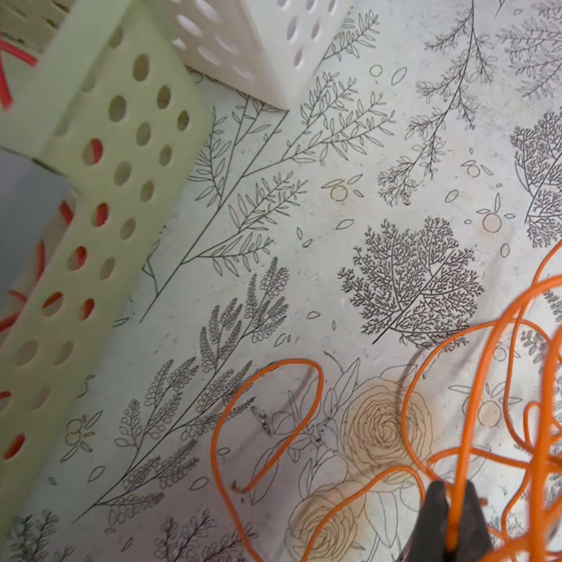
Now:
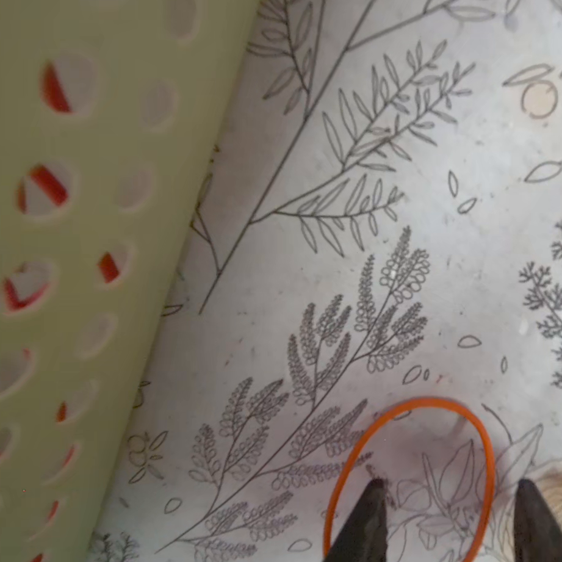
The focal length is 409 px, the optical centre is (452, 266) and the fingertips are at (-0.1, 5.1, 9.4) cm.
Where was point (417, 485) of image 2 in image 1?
[285, 414]
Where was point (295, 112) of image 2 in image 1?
[213, 205]
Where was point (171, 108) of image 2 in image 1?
[152, 196]
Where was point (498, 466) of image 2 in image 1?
[336, 390]
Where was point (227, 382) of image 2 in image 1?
[155, 365]
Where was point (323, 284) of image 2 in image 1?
[225, 293]
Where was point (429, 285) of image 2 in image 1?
[289, 286]
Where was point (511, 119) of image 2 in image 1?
[326, 202]
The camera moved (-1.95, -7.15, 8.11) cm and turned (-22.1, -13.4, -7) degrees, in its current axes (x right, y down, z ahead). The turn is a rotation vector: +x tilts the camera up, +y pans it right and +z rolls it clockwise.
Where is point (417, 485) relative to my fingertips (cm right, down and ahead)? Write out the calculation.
Same point in image 1: (285, 414)
Lens distortion: small
With the camera's turn undone = (285, 414) rotated by (22.1, 13.4, 7) degrees = (389, 233)
Disparity in y = 233 - 485 = -252 px
Pixels from centre = 233 - 266 = -33 px
Depth = (focal length × move down - pixels from centre × move ahead) / disparity = (409 × (-7.15) - (-33) × 8.11) / (-252) = (-2924.35 - (-267.63)) / (-252) = -2656.72 / (-252) = 10.5 cm
Right of the camera ≈ -0.9 cm
Down from the camera ≈ 5.2 cm
Offset = (right, down, depth) - fingertips = (-0.9, 5.2, 10.5) - (-0.1, 5.1, 9.4) = (-0.8, 0.1, 1.1) cm
Would closing now pinch that exact spot? maybe
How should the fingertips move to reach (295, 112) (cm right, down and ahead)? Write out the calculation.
Same point in image 1: (213, 205)
Lens distortion: small
With the camera's turn undone = (213, 205) rotated by (22.1, 13.4, 7) degrees = (322, 15)
Disparity in y = 15 - 112 = -97 px
Pixels from centre = 15 - 266 = -251 px
Depth = (focal length × move down - pixels from centre × move ahead) / disparity = (409 × (-7.15) - (-251) × 8.11) / (-97) = (-2924.35 - (-2035.61)) / (-97) = -888.74 / (-97) = 9.2 cm
Right of the camera ≈ -3.6 cm
Down from the camera ≈ -3.2 cm
Offset = (right, down, depth) - fingertips = (-3.6, -3.2, 9.2) - (-0.1, 5.1, 9.4) = (-3.5, -8.3, -0.2) cm
Would closing now pinch that exact spot? no
